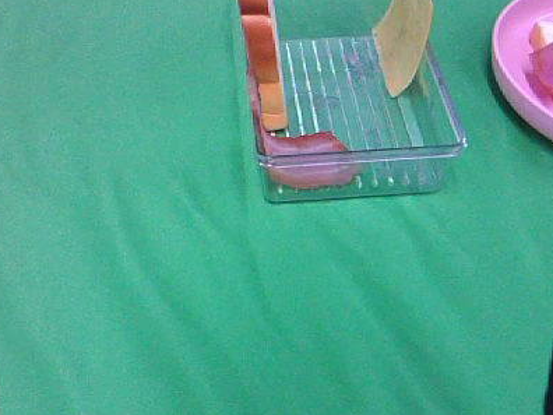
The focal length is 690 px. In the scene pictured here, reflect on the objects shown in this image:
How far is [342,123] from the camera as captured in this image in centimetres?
50.8

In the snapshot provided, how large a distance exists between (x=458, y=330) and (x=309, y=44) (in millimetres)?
274

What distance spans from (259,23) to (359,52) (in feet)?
0.509

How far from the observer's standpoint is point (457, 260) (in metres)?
0.434

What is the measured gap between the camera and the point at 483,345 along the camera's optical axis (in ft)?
1.304

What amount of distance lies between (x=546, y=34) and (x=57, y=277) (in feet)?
1.339

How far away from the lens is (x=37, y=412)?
1.205ft

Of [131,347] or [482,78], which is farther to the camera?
[482,78]

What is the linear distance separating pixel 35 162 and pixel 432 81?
0.922ft

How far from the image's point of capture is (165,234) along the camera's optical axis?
441mm

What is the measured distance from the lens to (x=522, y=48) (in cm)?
55.5

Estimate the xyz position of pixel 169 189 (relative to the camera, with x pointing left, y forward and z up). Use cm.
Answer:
(7.2, 46.5, 1.2)

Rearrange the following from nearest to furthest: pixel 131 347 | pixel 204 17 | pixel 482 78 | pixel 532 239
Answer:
pixel 131 347 → pixel 532 239 → pixel 482 78 → pixel 204 17

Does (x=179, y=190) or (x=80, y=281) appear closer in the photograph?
(x=80, y=281)

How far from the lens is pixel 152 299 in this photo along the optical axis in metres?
0.411

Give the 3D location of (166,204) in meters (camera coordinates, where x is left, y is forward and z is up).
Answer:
(0.073, 0.457, 0.002)

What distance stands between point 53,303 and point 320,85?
10.11 inches

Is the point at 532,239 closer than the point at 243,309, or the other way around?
the point at 243,309

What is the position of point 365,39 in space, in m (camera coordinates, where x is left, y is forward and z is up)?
(-0.073, 0.570, 0.139)

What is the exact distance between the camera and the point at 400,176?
45.6 centimetres

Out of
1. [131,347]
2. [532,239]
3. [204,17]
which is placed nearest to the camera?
[131,347]

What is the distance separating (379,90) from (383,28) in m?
0.058

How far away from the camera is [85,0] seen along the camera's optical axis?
1.957 ft
